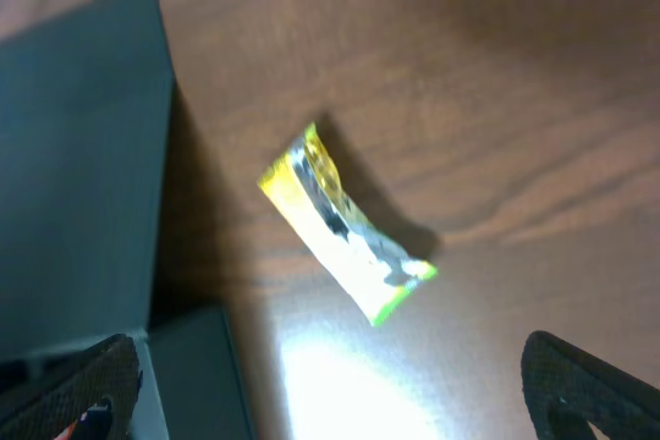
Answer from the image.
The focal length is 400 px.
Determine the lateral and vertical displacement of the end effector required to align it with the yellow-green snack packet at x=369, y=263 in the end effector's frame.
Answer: right 1.0 inches and down 1.7 inches
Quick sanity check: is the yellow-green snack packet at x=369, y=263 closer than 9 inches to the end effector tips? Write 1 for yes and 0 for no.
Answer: 1
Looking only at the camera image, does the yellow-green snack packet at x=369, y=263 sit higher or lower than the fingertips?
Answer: higher
